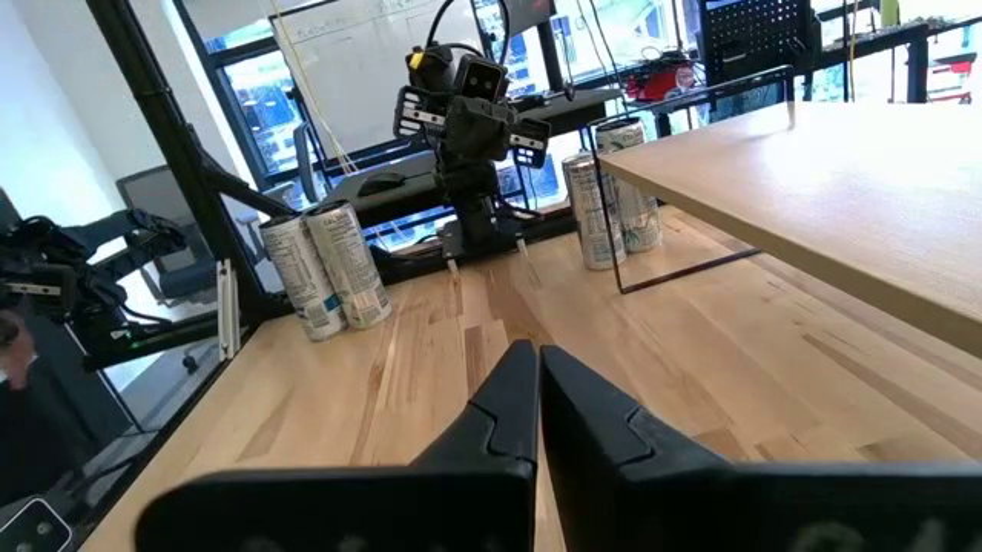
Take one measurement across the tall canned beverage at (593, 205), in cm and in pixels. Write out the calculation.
Physical span ≈ 13.5 cm
Opposite edges: (582, 154), (608, 266)
Span in pixels = √((608 − 582)² + (266 − 154)²) = 115 px
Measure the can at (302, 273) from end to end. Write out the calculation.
Physical span ≈ 15.9 cm
Opposite edges: (276, 218), (332, 334)
Span in pixels = √((332 − 276)² + (334 − 218)²) = 129 px
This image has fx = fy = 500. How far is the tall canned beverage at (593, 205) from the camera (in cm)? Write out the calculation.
Distance = focal length × physical span ÷ span in pixels = 500 × 13.5 ÷ 115 = 58.7 cm
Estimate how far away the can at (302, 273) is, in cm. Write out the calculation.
Distance = focal length × physical span ÷ span in pixels = 500 × 15.9 ÷ 129 = 61.6 cm
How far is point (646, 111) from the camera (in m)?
2.66
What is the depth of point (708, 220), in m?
0.28
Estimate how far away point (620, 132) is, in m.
0.56
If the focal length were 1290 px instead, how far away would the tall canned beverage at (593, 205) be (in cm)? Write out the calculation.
Distance = focal length × physical span ÷ span in pixels = 1290 × 13.5 ÷ 115 = 151.4 cm
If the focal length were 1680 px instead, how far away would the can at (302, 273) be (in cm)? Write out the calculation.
Distance = focal length × physical span ÷ span in pixels = 1680 × 15.9 ÷ 129 = 207.1 cm
